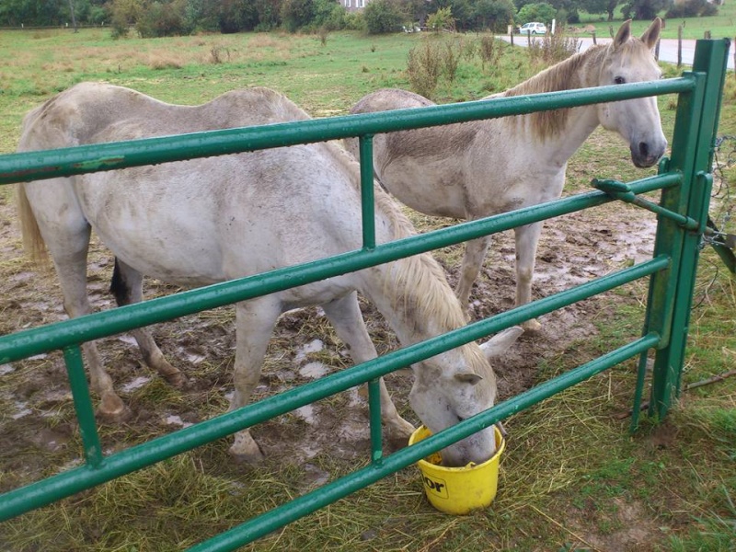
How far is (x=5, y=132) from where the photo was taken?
10.0 metres

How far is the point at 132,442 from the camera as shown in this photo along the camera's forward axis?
2900mm

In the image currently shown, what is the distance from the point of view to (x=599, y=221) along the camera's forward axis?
215 inches

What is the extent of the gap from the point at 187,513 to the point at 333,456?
0.71 m

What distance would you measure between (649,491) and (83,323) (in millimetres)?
2220

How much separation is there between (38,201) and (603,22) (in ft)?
183

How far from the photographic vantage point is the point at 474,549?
81.7 inches

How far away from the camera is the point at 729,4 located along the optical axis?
191ft

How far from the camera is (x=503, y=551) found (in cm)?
206

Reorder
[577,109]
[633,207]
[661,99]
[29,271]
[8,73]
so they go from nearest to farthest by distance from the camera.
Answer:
[577,109]
[29,271]
[633,207]
[661,99]
[8,73]

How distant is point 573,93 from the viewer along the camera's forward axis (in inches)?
67.2

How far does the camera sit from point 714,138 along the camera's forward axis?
7.11ft

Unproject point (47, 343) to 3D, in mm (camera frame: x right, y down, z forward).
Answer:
(-615, 130, 1082)

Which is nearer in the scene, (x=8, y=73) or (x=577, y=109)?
(x=577, y=109)

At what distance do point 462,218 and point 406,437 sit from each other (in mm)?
2009

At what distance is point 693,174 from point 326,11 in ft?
169

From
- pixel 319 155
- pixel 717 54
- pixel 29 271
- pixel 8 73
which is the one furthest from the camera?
pixel 8 73

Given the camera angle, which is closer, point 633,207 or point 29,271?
point 29,271

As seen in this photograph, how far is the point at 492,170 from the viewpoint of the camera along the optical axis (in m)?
3.72

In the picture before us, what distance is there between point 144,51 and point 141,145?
34.3 m

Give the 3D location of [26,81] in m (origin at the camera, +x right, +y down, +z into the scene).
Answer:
(-11.15, -6.35, 18.39)

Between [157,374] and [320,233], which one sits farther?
[157,374]

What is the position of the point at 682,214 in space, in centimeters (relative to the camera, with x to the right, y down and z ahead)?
(121, -24, 218)
